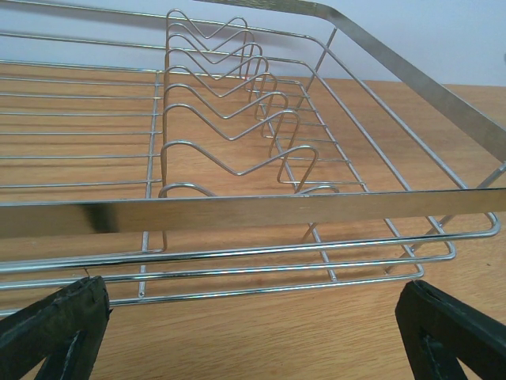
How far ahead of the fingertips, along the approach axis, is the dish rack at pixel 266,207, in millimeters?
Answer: ~39 millimeters
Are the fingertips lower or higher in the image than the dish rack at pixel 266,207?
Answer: lower
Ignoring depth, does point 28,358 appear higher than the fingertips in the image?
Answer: no
